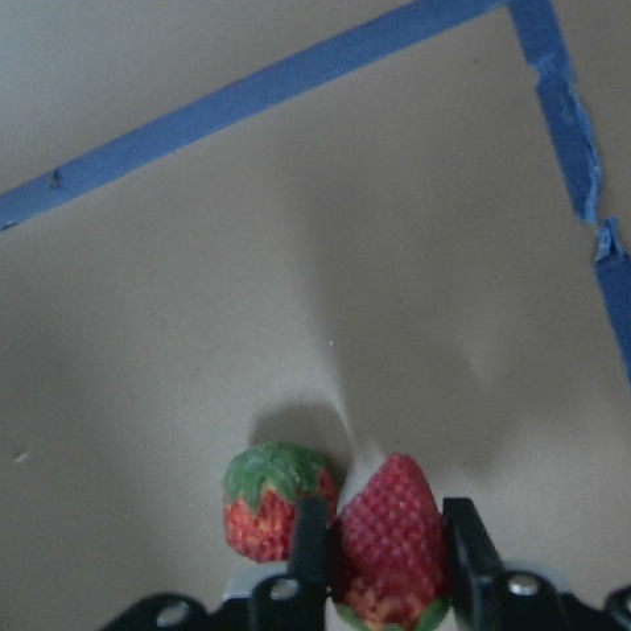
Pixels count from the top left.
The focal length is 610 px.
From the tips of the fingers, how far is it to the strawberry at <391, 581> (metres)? 0.036 metres
